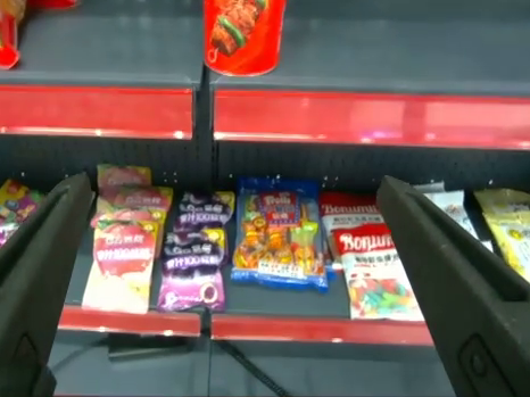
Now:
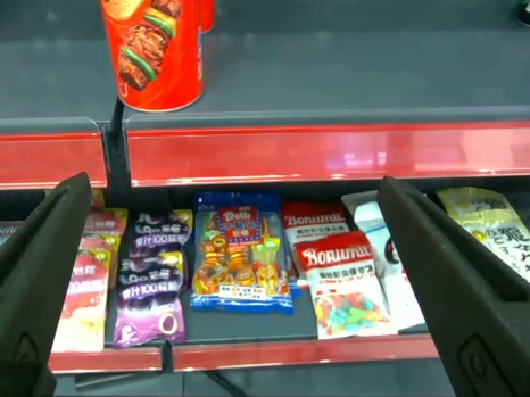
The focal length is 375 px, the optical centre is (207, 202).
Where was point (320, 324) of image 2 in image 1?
[353, 305]
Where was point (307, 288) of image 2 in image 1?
[342, 271]
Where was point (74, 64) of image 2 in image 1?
[162, 36]
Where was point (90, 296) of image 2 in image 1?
[138, 262]
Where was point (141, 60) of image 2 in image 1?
[234, 29]
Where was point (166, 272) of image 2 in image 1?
[208, 247]
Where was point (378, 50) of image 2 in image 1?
[434, 38]
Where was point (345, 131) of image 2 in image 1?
[405, 100]
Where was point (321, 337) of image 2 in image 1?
[353, 317]
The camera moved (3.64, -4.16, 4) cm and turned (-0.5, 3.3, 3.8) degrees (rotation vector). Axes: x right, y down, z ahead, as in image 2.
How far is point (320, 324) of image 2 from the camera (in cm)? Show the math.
Match in image 1: (353, 305)
Lens distortion: small
Corrected for the turn = (353, 305) rotated by (0.5, -3.3, -3.8) degrees = (335, 290)
Parallax in y = 290 - 324 = -34 px
Pixels from centre = 290 - 202 = 88 px
Depth = (focal length * move down - pixels from centre * move ahead) / parallax = (375 * (-4.16) - 88 * 4) / (-34) = (-1560 - 352) / (-34) = -1912 / (-34) = 56.2 cm
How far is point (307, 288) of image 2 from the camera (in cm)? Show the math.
Match in image 1: (342, 271)
Lens distortion: small
Corrected for the turn = (342, 271) rotated by (0.5, -3.3, -3.8) degrees = (322, 258)
Parallax in y = 258 - 288 = -30 px
Pixels from centre = 258 - 202 = 56 px
Depth = (focal length * move down - pixels from centre * move ahead) / parallax = (375 * (-4.16) - 56 * 4) / (-30) = (-1560 - 224) / (-30) = -1784 / (-30) = 59.5 cm
